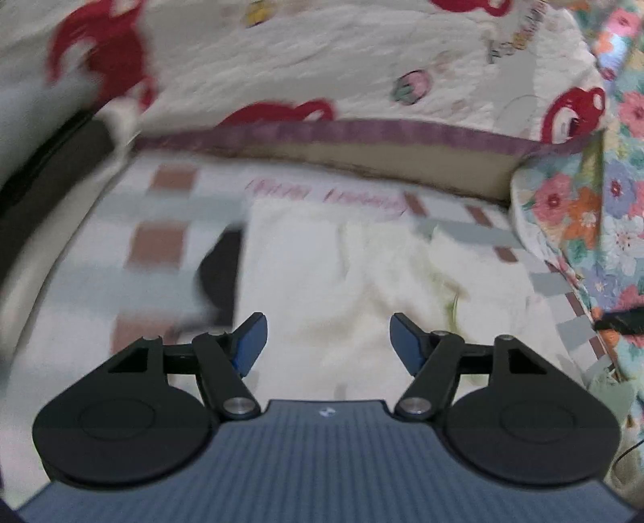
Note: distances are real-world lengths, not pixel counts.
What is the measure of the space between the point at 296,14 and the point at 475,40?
315 millimetres

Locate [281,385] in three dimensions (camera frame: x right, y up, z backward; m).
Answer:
(-0.041, -0.122, -0.267)

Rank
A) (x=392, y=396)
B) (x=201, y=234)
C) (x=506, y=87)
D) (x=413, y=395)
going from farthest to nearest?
(x=506, y=87) > (x=201, y=234) > (x=392, y=396) > (x=413, y=395)

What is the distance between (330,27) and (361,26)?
0.148 feet

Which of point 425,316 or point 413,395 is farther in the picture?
point 425,316

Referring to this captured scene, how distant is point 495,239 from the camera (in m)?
0.59

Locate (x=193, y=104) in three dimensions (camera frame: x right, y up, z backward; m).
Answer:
(-0.202, 0.236, -0.387)

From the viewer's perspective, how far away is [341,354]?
1.007ft

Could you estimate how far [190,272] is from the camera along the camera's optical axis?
0.32 meters

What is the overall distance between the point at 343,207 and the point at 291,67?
23.9cm

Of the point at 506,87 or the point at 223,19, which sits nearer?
the point at 223,19

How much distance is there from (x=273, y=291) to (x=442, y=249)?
30.8 centimetres

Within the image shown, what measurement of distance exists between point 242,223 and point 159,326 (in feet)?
0.60

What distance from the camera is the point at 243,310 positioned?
0.31m

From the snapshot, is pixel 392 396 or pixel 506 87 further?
pixel 506 87

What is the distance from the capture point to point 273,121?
0.46 metres

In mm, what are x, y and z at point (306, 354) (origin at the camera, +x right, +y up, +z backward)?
(-19, -99, -297)

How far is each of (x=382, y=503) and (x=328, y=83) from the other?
0.47 meters

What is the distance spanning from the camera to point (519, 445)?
4.3 centimetres

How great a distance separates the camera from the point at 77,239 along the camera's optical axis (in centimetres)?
27.8

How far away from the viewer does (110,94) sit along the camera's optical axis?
33.2cm

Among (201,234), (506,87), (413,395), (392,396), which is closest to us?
(413,395)

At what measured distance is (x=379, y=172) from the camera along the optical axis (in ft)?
1.88
